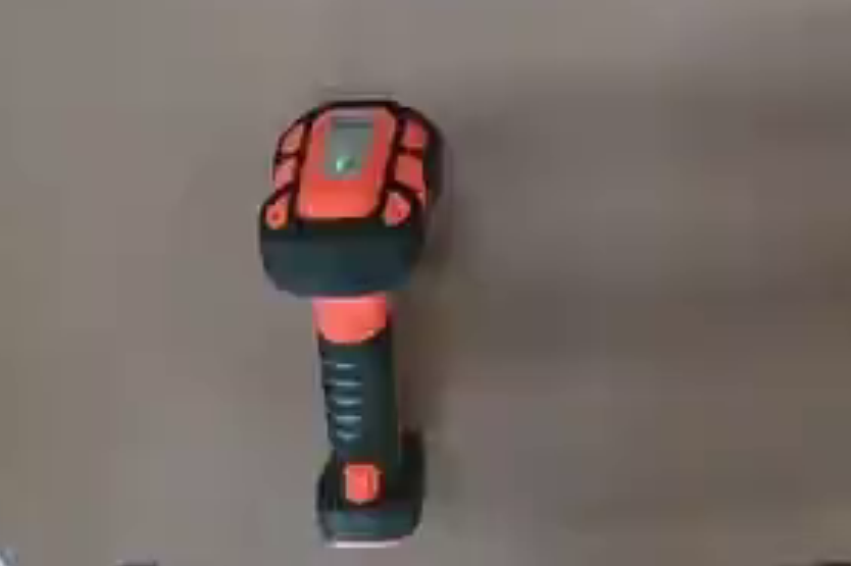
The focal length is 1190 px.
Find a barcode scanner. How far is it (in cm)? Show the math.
Pixel: (356, 166)
Endpoints: (331, 543), (357, 103)
Span in the image = √((357 - 331)² + (543 - 103)²) = 441 px
Physical span ≈ 20.2 cm
Distance from the camera = focal length × physical span / span in the image = 1190 × 20.2 / 441 = 54.5 cm
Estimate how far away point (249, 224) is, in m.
0.579
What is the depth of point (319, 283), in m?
0.486
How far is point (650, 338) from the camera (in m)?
0.591
